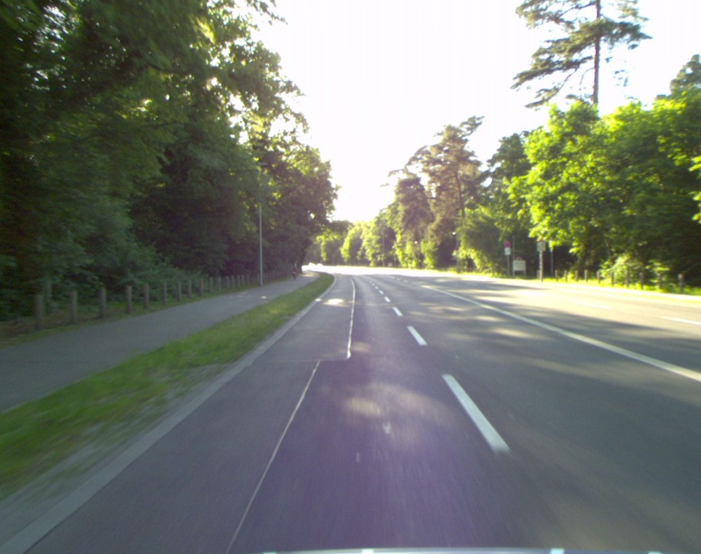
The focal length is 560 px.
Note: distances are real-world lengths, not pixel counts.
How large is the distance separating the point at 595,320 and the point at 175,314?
13.0 m

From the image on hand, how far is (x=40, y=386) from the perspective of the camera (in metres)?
8.19

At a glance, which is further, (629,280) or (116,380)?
(629,280)

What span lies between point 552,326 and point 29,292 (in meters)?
13.9

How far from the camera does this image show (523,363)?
8.94 metres

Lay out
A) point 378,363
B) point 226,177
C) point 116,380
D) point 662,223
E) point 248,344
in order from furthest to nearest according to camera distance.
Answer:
point 226,177, point 662,223, point 248,344, point 378,363, point 116,380

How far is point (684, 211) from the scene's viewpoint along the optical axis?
26.0 metres

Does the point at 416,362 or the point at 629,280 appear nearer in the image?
the point at 416,362

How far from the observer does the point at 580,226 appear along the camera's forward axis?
1303 inches

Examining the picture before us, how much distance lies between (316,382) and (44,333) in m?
8.99

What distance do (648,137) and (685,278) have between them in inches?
323

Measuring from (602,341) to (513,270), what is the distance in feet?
168

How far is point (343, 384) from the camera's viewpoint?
310 inches

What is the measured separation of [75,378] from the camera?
8.72 m

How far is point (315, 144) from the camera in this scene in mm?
49854

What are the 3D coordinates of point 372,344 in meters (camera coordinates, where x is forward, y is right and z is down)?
(11.43, 0.48, 1.37)

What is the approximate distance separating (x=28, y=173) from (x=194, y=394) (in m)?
10.3

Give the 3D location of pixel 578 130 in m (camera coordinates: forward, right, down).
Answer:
(32.72, 13.57, -8.64)

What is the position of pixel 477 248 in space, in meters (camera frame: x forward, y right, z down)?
(62.44, 14.33, -3.28)

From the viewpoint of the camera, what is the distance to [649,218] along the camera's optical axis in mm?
28090

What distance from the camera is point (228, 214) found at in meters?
33.5

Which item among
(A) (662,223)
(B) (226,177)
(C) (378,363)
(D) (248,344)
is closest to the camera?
(C) (378,363)

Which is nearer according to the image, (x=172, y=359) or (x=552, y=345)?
(x=172, y=359)
